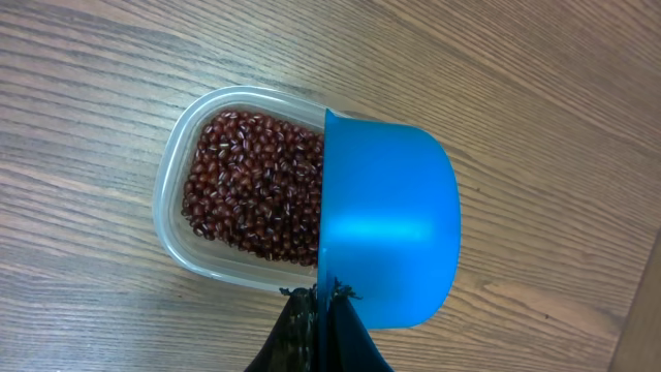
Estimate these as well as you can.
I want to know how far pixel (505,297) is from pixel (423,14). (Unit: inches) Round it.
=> 12 in
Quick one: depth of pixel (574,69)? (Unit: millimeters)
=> 357 mm
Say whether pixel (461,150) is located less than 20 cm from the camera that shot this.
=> No
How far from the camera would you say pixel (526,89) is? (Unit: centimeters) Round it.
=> 34 cm
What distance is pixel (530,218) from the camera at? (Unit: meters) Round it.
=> 0.37 m
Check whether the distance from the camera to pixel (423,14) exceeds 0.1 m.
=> Yes
